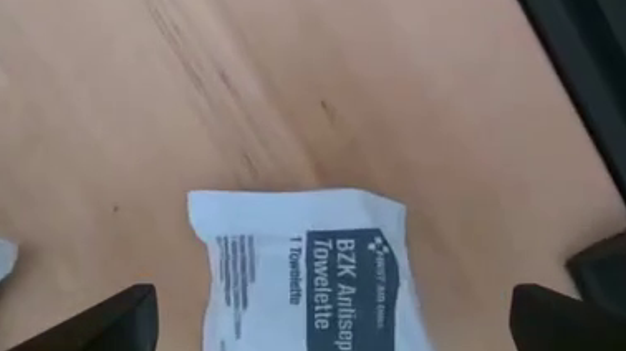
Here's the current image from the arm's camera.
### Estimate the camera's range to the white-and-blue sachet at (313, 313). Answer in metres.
0.122

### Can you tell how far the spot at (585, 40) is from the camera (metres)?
0.129

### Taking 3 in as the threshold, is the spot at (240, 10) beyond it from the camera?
Yep

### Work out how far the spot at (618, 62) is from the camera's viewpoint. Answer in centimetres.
13.0

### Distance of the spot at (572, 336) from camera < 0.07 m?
Nope

